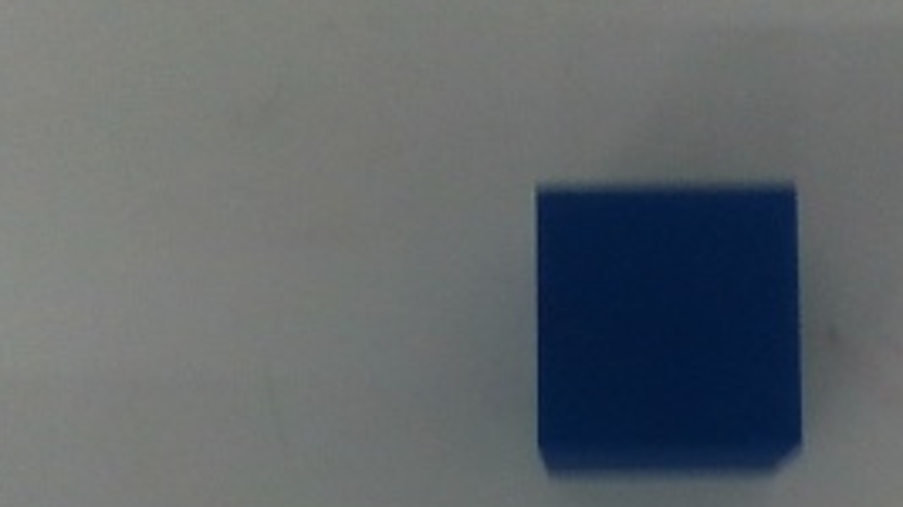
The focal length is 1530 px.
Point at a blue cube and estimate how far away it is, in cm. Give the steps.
Pixel: (671, 326)
Edge pixels: (539, 329), (796, 329)
Span in pixels = 796 - 539 = 257 px
True span ≈ 4.9 cm
Distance = focal length * true span / span in pixels = 1530 * 4.9 / 257 = 29.2 cm
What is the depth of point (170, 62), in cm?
35.9
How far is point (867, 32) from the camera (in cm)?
34.9
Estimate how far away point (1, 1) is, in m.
0.363
